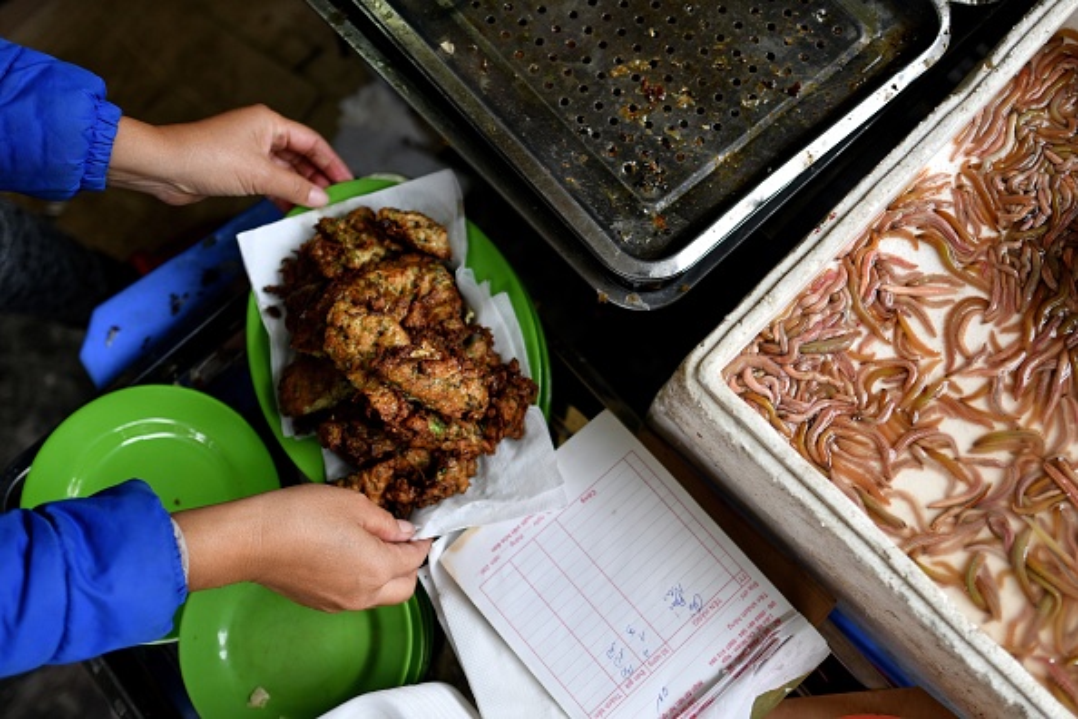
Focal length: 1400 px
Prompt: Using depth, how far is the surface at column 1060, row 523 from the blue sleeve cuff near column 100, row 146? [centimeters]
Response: 69.3 centimeters

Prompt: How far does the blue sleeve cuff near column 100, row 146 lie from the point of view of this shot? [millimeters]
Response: 976 millimeters

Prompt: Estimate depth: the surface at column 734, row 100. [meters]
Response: 0.998 meters

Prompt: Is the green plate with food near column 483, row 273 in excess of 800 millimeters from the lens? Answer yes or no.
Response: yes

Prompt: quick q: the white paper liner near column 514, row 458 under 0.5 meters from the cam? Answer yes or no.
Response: no

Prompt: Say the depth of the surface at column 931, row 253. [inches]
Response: 37.5 inches

